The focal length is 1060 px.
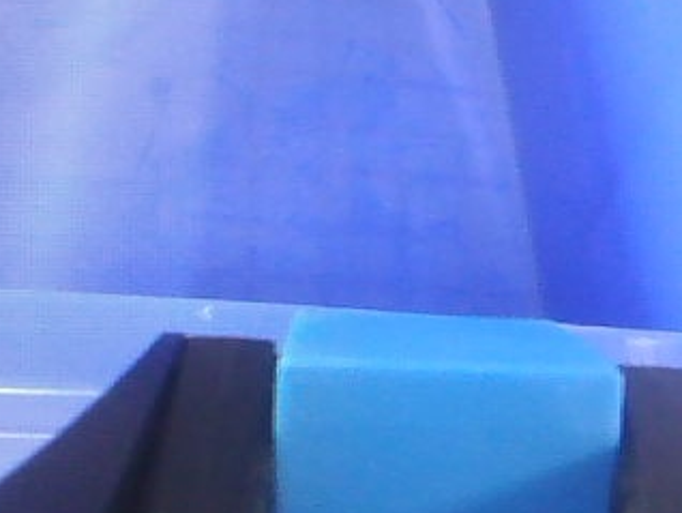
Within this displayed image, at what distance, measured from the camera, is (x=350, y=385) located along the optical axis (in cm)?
9.9

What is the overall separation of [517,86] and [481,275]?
110 mm

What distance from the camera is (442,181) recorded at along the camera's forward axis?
46.9cm

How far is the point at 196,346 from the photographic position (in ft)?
0.35

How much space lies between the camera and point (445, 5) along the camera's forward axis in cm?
55.2

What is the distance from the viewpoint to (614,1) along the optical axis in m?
0.39

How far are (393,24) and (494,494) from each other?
17.87 inches

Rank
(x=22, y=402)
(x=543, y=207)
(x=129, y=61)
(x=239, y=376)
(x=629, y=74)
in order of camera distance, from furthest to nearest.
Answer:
(x=129, y=61), (x=543, y=207), (x=629, y=74), (x=22, y=402), (x=239, y=376)

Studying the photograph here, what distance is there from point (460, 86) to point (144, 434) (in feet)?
1.43

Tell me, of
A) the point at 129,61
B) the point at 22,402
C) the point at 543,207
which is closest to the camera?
the point at 22,402

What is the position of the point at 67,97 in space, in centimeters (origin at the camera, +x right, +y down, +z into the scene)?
(-11.7, -6.8, 46.6)

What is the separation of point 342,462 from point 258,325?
108mm

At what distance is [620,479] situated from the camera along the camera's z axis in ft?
0.32

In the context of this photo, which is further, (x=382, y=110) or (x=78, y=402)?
(x=382, y=110)

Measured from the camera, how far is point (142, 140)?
458mm

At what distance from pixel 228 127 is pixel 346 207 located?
0.07 meters

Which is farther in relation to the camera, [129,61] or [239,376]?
[129,61]

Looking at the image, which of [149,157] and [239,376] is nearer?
[239,376]

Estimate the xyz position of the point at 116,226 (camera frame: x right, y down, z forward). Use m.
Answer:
(-0.087, -0.012, 0.426)

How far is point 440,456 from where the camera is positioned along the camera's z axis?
4.01 inches

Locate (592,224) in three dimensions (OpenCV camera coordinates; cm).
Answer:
(9.3, -1.2, 38.9)

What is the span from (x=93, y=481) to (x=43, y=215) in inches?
13.95

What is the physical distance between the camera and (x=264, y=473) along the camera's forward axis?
0.09 meters
